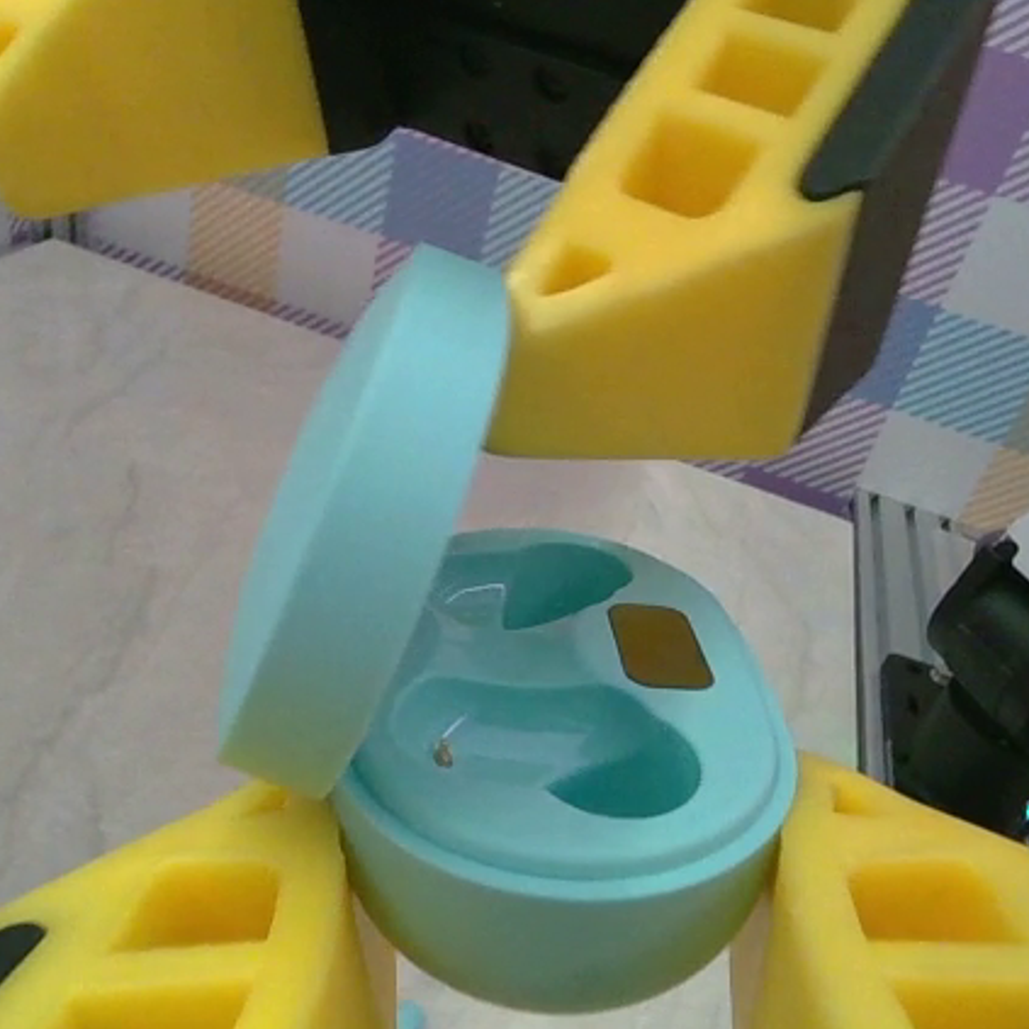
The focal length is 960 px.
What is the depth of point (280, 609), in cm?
6.0
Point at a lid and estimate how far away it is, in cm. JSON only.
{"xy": [370, 492], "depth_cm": 6.1}
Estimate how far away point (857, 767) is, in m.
0.522
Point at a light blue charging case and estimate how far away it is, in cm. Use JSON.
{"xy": [604, 891], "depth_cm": 6.3}
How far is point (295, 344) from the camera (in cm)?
76.0
